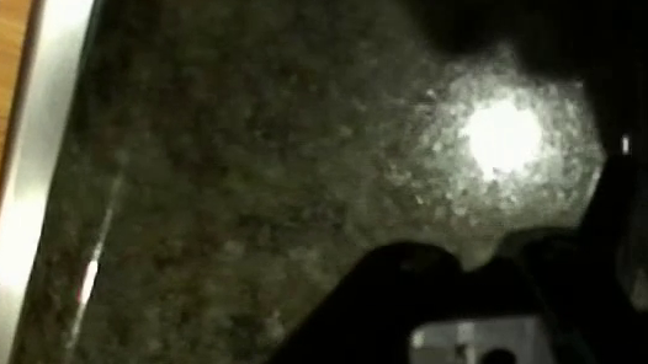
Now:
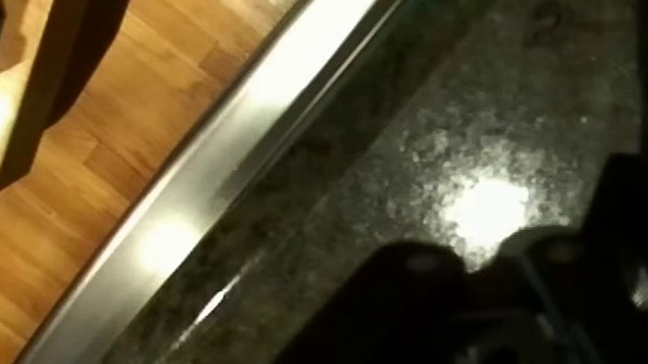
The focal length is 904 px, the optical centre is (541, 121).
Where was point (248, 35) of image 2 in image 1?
hidden
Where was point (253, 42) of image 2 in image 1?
hidden
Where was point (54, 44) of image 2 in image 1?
out of view
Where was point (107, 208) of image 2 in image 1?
hidden
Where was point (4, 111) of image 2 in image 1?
out of view
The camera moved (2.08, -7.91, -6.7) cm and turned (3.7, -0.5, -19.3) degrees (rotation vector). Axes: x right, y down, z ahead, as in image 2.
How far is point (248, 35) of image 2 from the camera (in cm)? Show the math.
In image 1: hidden, so can't triangulate
Depth ~ 126.3 cm
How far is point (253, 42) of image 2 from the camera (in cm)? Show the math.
In image 1: hidden, so can't triangulate
Depth ~ 126.5 cm
